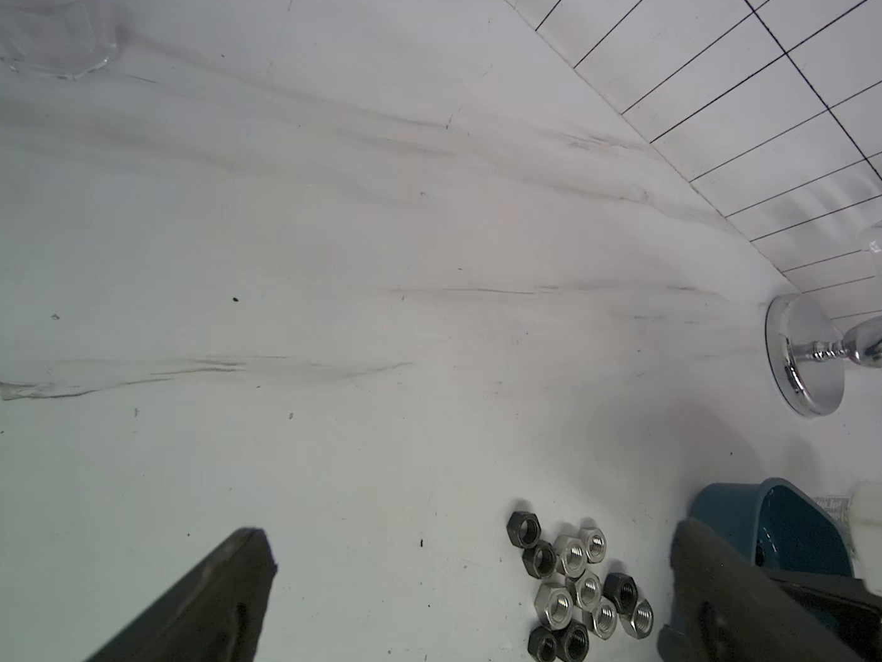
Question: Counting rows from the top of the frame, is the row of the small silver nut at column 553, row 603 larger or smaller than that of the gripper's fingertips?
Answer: The row number is larger for the small silver nut at column 553, row 603.

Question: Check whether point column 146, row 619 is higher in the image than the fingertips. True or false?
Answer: False.

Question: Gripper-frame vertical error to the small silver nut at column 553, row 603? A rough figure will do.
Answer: Move 23 cm down.

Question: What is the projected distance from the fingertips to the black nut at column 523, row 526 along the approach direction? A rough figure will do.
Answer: About 14 cm.

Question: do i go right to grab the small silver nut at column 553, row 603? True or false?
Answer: true

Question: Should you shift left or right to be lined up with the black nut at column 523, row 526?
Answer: From what I can see, right.

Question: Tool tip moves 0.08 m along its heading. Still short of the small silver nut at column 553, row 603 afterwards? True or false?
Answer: true

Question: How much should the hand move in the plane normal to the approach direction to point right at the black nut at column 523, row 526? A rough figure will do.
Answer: It's 5 cm right and 18 cm down.

